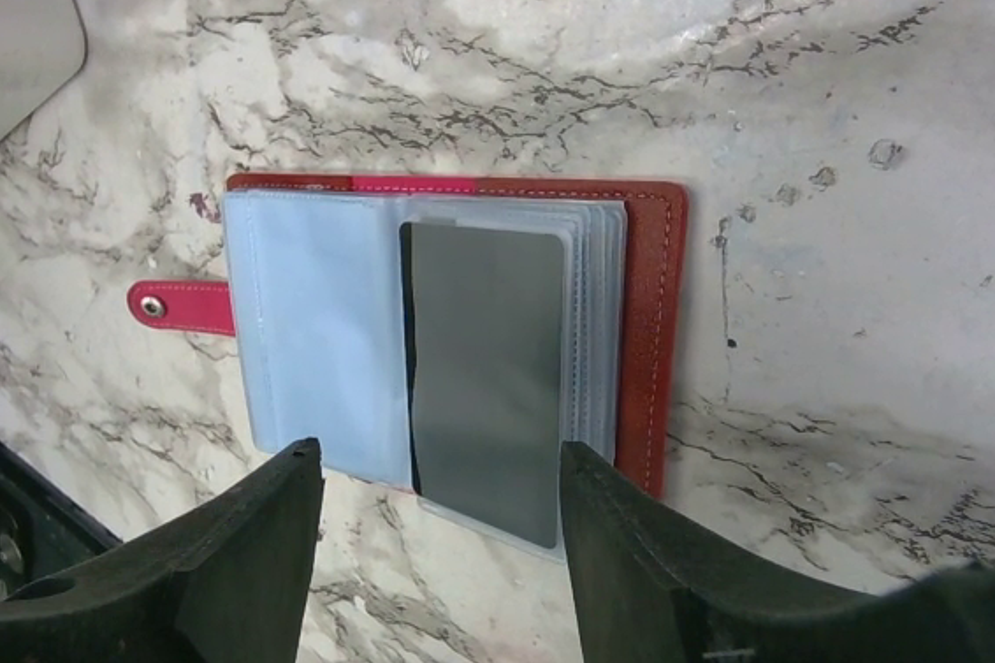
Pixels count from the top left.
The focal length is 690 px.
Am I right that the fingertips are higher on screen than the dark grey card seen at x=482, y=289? no
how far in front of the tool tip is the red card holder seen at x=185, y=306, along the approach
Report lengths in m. 0.110
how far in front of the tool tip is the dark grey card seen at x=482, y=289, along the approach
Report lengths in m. 0.050
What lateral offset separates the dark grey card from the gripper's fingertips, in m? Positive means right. +0.010
